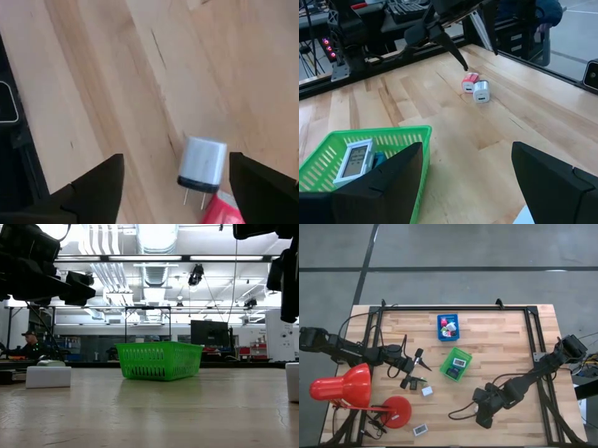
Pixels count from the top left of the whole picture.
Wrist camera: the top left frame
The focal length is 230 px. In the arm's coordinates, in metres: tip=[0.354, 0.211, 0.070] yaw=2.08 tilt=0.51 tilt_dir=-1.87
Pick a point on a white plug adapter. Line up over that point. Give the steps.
White plug adapter: at (202, 165)
Where the gripper would land: (204, 152)
Error right in the picture ~ -0.001 m
Error up in the picture ~ -0.008 m
Picture right, in the arm's axes = (cos(yaw), sin(yaw)) = (cos(2.08), sin(2.08)) = (-0.487, 0.873)
Picture up, in the arm's axes = (-sin(yaw), cos(yaw)) = (-0.873, -0.487)
Move = error right * picture right + error up * picture up = -0.001 * (-0.487, 0.873) + (-0.008) * (-0.873, -0.487) = (0.007, 0.003) m
Target = tip + move = (0.354, 0.211) + (0.007, 0.003) = (0.361, 0.214) m
Length of the move = sqrt(0.007**2 + 0.003**2) = 0.008 m
Lined up before the move (within 0.02 m)? 0.008 < 0.02, so yes
